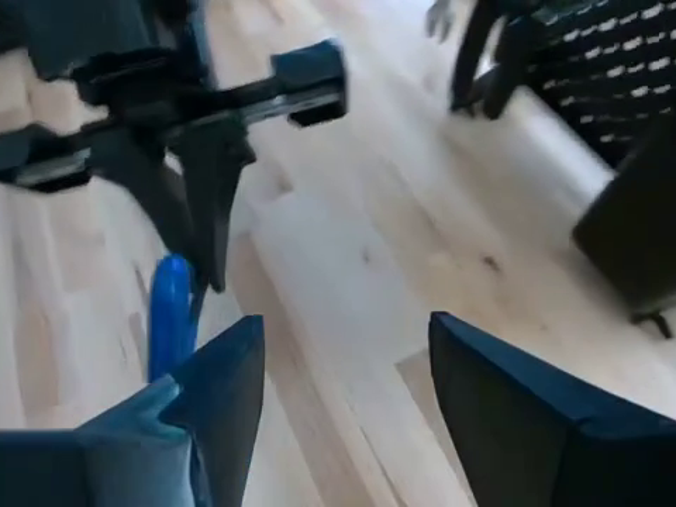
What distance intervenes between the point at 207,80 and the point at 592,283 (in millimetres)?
329

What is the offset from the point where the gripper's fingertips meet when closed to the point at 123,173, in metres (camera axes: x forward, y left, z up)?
(0.095, 0.102, 0.056)

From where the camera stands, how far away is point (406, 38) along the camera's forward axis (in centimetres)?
52.8

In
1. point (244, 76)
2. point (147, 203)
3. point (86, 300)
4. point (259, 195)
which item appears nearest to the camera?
point (147, 203)

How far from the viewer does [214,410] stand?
0.215 feet

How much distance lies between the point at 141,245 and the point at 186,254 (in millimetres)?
201

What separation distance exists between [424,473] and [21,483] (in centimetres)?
31.2

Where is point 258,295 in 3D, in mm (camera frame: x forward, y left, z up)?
(368, 65, -34)

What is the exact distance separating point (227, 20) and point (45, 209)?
311mm

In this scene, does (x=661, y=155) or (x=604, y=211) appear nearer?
(x=661, y=155)

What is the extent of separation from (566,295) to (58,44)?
0.370 metres

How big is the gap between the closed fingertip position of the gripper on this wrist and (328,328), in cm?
24.9

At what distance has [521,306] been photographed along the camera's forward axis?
36.8 centimetres

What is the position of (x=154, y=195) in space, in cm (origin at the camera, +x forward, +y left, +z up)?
(20.9, 8.7, 2.8)

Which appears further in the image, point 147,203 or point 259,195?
point 259,195

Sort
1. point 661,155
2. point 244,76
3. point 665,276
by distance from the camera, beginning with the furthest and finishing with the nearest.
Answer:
point 244,76
point 665,276
point 661,155

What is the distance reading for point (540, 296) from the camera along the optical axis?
0.372 metres

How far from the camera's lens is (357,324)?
0.357 m

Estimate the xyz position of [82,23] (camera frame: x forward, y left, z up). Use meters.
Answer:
(0.154, 0.090, 0.081)

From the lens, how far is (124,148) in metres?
0.201

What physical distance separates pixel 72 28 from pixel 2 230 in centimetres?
32.7

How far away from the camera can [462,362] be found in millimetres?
87

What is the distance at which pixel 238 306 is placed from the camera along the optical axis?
1.190ft

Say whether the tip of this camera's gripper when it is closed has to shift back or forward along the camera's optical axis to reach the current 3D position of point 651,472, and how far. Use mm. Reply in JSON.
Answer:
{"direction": "back", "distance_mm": 62}

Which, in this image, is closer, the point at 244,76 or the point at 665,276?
the point at 665,276

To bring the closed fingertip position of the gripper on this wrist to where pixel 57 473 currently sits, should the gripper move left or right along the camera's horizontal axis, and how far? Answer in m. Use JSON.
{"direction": "left", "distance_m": 0.025}

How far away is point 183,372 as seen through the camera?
73mm
